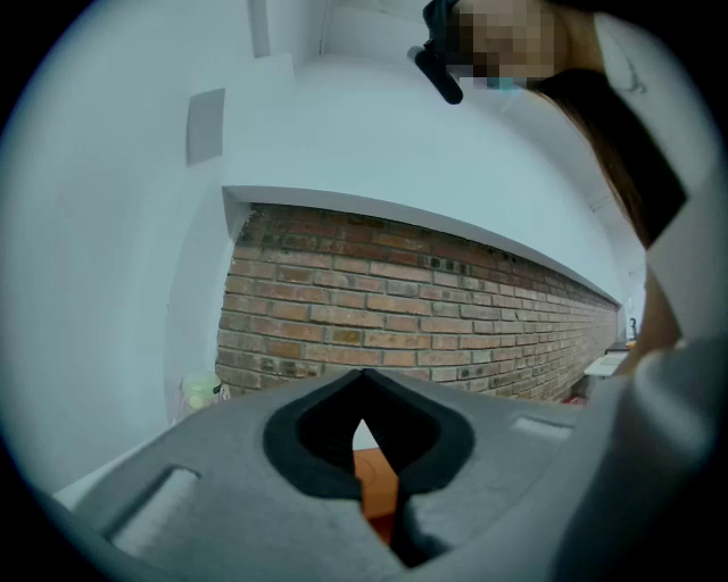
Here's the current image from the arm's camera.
**Tell me the distance between the point at (414,157) and the point at (284,322). In cm, please. Answer in a sentence.**
The point at (284,322) lies at a distance from the point at (414,157) of about 72.7 centimeters.

**Going by depth from the camera, is the point at (231,389) the nearer one relative to the point at (414,157)? Yes or no?**
Yes.

**How much distance separates the camera from the point at (297,285)? In cm, please. Answer in a sentence.**
Judging by eye, the point at (297,285) is 52.5 centimeters from the camera.

**Would the point at (460,356) be more than 100 centimeters from the camera in this shot? Yes or no?**
No.

**From the point at (231,389), how far is the point at (460,356)? In cm, please. Answer in a sentence.**
The distance separating the point at (231,389) and the point at (460,356) is roughly 80.1 centimeters.

